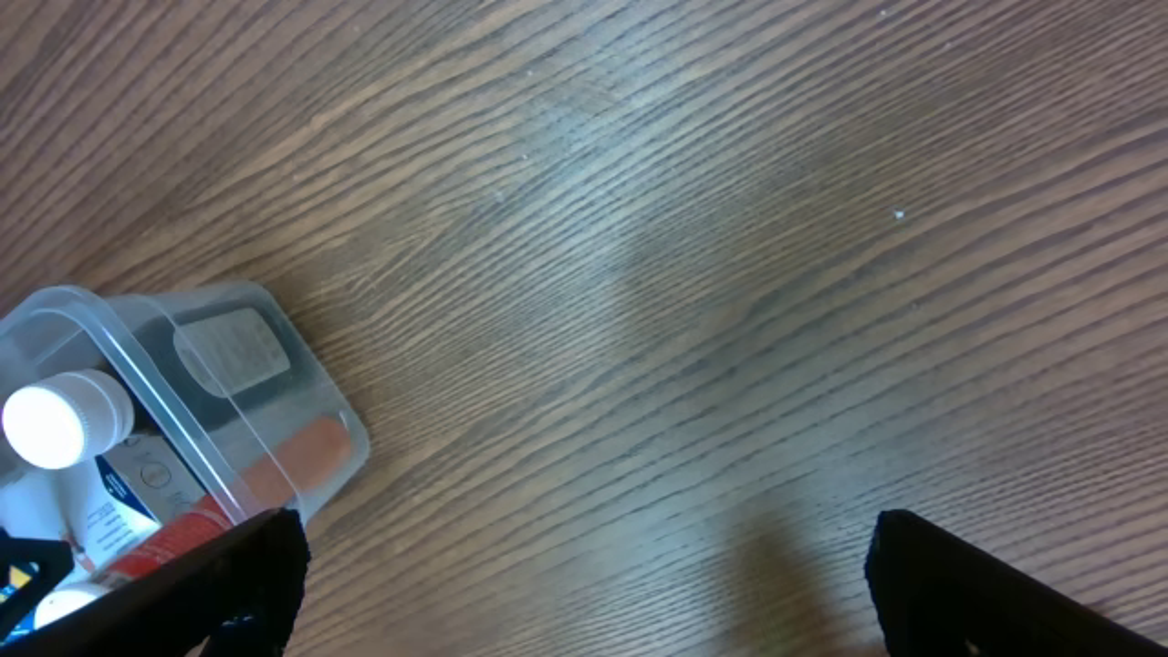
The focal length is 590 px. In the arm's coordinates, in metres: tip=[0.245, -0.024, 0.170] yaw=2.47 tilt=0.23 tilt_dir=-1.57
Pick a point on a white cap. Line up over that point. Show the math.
White cap: at (70, 411)
Where the gripper would land: (639, 305)
Offset right in the image: about -0.180 m
Offset up in the image: about -0.018 m
Image right, in the arm's axes = (cos(yaw), sin(yaw)) = (cos(2.47), sin(2.47)) = (-0.783, 0.622)
Image up, in the arm's axes = (-sin(yaw), cos(yaw)) = (-0.622, -0.783)
Move = offset right * image right + offset up * image up = -0.180 * (-0.783, 0.622) + (-0.018) * (-0.622, -0.783) = (0.152, -0.098) m
Target = tip + move = (0.245, -0.024) + (0.152, -0.098) = (0.397, -0.122) m
Distance to move = sqrt(0.152^2 + (-0.098)^2) = 0.181 m
Lined up before moving (within 0.02 m)? 0.181 >= 0.02, so no
